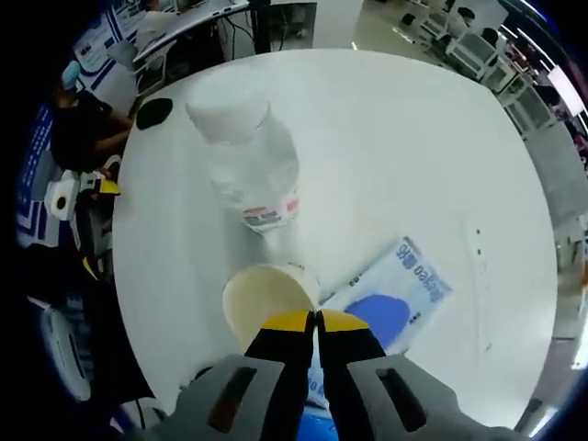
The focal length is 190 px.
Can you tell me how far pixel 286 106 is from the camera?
263 millimetres

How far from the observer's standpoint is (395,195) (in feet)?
0.783

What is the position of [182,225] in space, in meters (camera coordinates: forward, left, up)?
(0.216, 0.169, -0.001)

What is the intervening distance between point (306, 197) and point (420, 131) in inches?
9.26

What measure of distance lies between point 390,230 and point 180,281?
27.5 cm

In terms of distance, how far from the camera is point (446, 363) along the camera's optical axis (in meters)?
0.188

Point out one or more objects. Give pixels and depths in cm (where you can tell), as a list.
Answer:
- water bottle (246, 166)
- white table (433, 166): 25.5 cm
- paper cup (266, 299): 11.4 cm

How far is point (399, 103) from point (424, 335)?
15.13 inches

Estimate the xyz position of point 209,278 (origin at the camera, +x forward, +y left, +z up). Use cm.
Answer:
(20.4, 12.2, -6.5)

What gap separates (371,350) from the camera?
0.070 m

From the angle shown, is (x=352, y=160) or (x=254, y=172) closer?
(x=254, y=172)

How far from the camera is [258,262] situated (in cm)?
21.2

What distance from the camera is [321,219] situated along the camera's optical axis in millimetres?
227

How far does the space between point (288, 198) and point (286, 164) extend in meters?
0.028

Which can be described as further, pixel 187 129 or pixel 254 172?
pixel 187 129

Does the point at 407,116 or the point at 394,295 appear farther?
the point at 407,116

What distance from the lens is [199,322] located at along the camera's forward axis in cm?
19.1

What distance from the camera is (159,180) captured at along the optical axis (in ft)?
0.746
